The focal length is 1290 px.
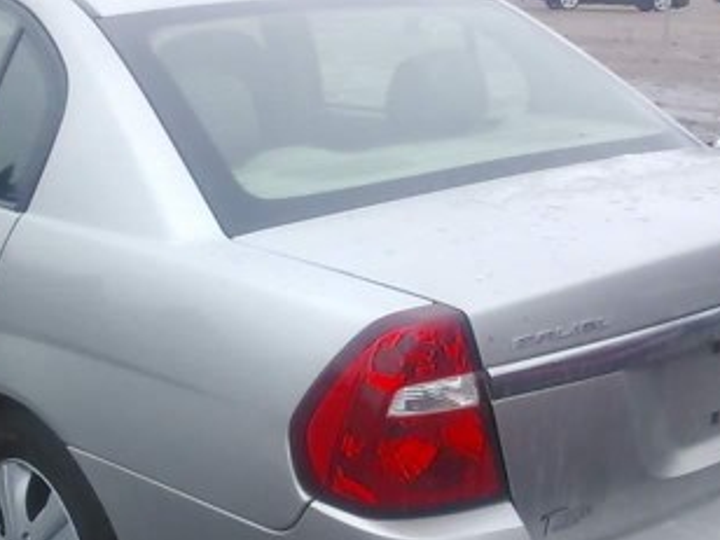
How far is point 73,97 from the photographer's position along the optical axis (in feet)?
8.81

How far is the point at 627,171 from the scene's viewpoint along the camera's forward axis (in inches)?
112

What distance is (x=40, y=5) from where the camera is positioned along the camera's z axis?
291 cm

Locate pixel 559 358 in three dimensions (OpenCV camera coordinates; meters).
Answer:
(0.32, 0.14, 2.10)

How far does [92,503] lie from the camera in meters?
2.47

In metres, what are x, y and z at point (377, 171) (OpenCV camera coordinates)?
(0.03, -0.20, 2.71)

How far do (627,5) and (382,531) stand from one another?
40472mm

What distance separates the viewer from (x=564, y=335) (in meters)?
2.10

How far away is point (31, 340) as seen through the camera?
8.39 feet

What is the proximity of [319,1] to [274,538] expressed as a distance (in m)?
1.58

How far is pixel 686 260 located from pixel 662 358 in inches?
7.0

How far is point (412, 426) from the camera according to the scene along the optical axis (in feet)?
6.62

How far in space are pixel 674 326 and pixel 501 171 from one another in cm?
66

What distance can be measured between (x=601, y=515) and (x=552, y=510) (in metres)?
0.12

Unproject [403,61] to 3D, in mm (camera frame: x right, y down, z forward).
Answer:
(101, -498, 3181)

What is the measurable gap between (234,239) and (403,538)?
2.16 feet

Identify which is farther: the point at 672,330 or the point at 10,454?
the point at 10,454

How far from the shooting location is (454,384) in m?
2.03

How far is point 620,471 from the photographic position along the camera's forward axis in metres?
2.22
